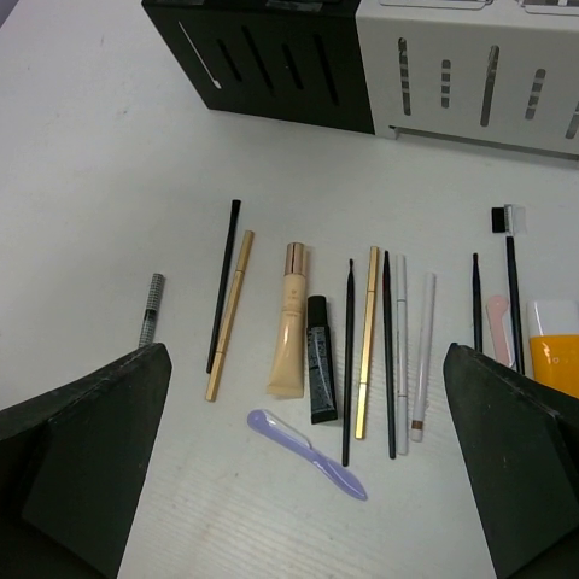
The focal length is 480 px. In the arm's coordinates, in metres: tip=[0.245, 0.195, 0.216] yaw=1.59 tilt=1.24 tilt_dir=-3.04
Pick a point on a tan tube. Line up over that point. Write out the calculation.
Tan tube: at (287, 376)
Where the gripper would land: (382, 423)
Gap right in the image ≈ -0.069 m
Gap up in the image ≈ 0.035 m
Image right, in the arm's axes = (cos(yaw), sin(yaw)) = (cos(1.59), sin(1.59)) = (-0.019, 1.000)
Image up, in the arm's axes = (-sin(yaw), cos(yaw)) = (-1.000, -0.019)
Move = gap right · image right + gap up · image up = -0.069 · (-0.019, 1.000) + 0.035 · (-1.000, -0.019) = (-0.034, -0.070) m
Target = tip + move = (0.245, 0.195) + (-0.034, -0.070) = (0.211, 0.125) m
Length of the move = √((-0.034)² + (-0.070)²) = 0.078 m
Lined up before moving (within 0.02 m)? 0.078 ≥ 0.02, so no
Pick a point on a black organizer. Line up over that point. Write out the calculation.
Black organizer: at (274, 59)
Where the gripper would land: (382, 423)
Gap right in the image ≈ -0.062 m
Gap up in the image ≈ 0.282 m
Image right, in the arm's axes = (cos(yaw), sin(yaw)) = (cos(1.59), sin(1.59)) = (-0.019, 1.000)
Image up, in the arm's axes = (-sin(yaw), cos(yaw)) = (-1.000, -0.019)
Move = gap right · image right + gap up · image up = -0.062 · (-0.019, 1.000) + 0.282 · (-1.000, -0.019) = (-0.281, -0.067) m
Target = tip + move = (0.245, 0.195) + (-0.281, -0.067) = (-0.036, 0.128) m
Length of the move = √((-0.281)² + (-0.067)²) = 0.289 m
Lined up before moving (within 0.02 m)? 0.289 ≥ 0.02, so no
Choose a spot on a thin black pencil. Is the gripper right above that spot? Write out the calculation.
Thin black pencil: at (237, 202)
Where the gripper would land: (382, 423)
Gap right in the image ≈ -0.123 m
Gap up in the image ≈ 0.202 m
Image right, in the arm's axes = (cos(yaw), sin(yaw)) = (cos(1.59), sin(1.59)) = (-0.019, 1.000)
Image up, in the arm's axes = (-sin(yaw), cos(yaw)) = (-1.000, -0.019)
Move = gap right · image right + gap up · image up = -0.123 · (-0.019, 1.000) + 0.202 · (-1.000, -0.019) = (-0.200, -0.127) m
Target = tip + move = (0.245, 0.195) + (-0.200, -0.127) = (0.045, 0.068) m
Length of the move = √((-0.200)² + (-0.127)²) = 0.237 m
Lined up (within 0.02 m)? 0.237 ≥ 0.02, so no
